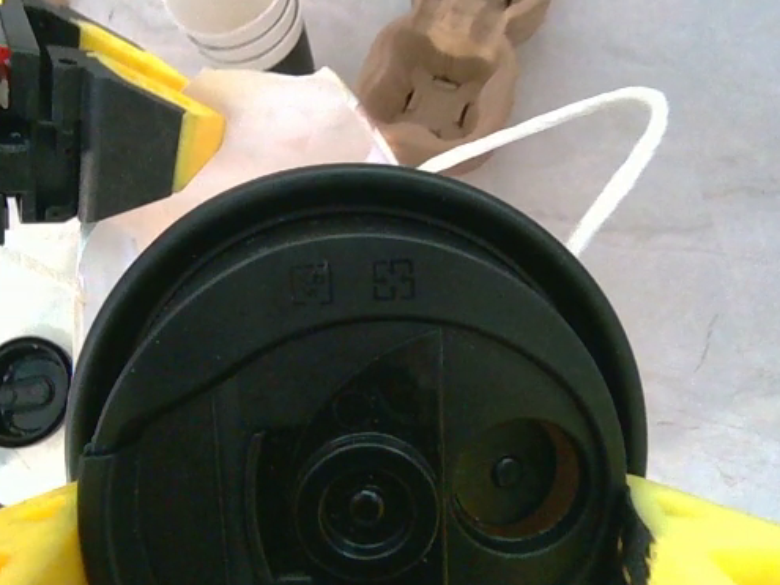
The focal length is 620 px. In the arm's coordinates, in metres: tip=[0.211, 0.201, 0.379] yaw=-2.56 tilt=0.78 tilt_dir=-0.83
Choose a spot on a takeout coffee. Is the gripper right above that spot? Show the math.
Takeout coffee: at (363, 451)
Going straight down, the gripper lands at: (357, 513)
Error right in the image ≈ 0.005 m
Error up in the image ≈ 0.008 m
Image right, in the arm's axes = (cos(yaw), sin(yaw)) = (cos(-2.56), sin(-2.56)) = (-0.836, -0.549)
Image up, in the arm's axes = (-sin(yaw), cos(yaw)) = (0.549, -0.836)
Move = error right × image right + error up × image up = 0.005 × (-0.836, -0.549) + 0.008 × (0.549, -0.836) = (0.000, -0.009) m
Goal = tip + move = (0.211, 0.201) + (0.000, -0.009) = (0.211, 0.192) m
Length of the move = √(0.000² + (-0.009)²) = 0.009 m
Lined up (within 0.02 m)? 0.009 < 0.02, so yes
